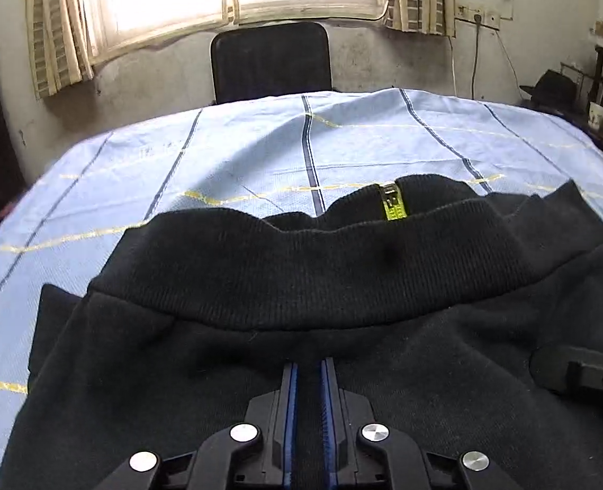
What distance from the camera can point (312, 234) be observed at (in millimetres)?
135

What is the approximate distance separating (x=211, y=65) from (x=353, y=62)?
526 millimetres

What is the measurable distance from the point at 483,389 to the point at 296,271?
83 mm

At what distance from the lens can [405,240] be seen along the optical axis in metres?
0.130

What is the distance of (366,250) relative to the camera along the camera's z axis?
0.130m

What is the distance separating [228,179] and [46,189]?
29.7 cm

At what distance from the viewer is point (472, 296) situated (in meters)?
0.113

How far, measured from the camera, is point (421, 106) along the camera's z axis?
1.475ft

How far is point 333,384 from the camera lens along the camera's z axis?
9.3cm

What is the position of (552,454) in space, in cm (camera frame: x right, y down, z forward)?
(8.5, 6.6, 6.7)

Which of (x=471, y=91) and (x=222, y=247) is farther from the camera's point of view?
(x=471, y=91)

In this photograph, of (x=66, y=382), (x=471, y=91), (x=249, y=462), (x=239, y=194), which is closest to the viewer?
(x=249, y=462)

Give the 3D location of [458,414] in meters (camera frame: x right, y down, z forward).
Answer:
(0.051, 0.053, 0.086)

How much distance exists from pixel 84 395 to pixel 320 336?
0.100 m

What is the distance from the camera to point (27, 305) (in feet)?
0.623

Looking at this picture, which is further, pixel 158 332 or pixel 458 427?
pixel 158 332

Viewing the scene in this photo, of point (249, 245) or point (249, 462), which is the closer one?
point (249, 462)

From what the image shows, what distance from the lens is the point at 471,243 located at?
120mm

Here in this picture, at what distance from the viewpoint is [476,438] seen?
7.8 cm

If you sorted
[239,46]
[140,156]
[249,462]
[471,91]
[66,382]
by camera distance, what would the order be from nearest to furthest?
[249,462] < [66,382] < [140,156] < [239,46] < [471,91]

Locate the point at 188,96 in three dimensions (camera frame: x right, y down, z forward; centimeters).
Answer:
(-42.9, -58.1, 111.0)

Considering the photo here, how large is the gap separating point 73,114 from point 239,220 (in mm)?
1405

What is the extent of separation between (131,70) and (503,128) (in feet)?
4.062
